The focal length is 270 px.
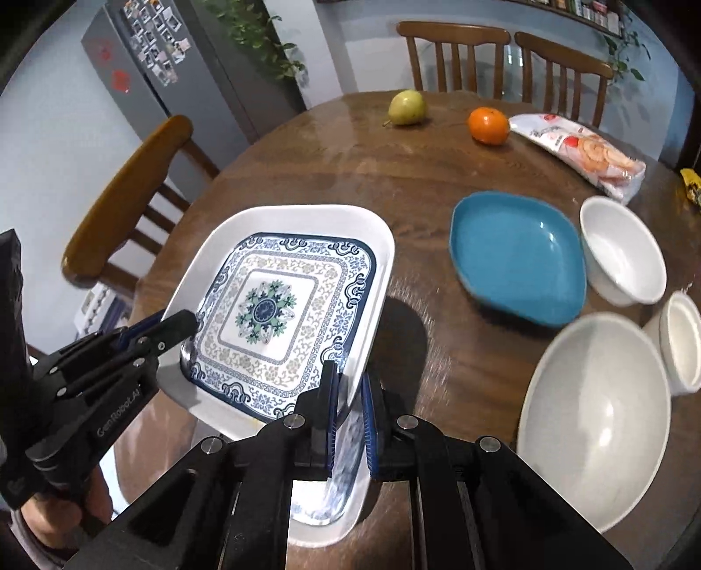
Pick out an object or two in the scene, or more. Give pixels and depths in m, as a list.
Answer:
- teal square plate (517,258): 0.206 m

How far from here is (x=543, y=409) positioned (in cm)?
13.5

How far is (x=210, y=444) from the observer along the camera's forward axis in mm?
65

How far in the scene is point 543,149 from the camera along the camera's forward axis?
0.272 metres

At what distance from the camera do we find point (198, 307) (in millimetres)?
177

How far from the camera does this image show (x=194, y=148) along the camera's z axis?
46.9 centimetres

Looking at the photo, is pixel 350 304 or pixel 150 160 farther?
pixel 150 160

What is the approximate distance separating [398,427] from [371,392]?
0.021 m

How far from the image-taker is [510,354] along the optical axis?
17.5 centimetres

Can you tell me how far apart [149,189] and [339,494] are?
0.568 m

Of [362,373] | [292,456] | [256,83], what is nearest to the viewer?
[292,456]

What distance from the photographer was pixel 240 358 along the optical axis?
152mm

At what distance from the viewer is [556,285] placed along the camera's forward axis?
18.2cm

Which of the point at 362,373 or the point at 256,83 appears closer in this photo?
the point at 362,373

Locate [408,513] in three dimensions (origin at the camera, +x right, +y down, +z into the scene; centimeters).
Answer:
(4.1, 14.4, 13.9)

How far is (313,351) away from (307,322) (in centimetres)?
1.8

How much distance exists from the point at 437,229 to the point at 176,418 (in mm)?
317

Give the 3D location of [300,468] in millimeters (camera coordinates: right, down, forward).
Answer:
(-14, 49, 68)
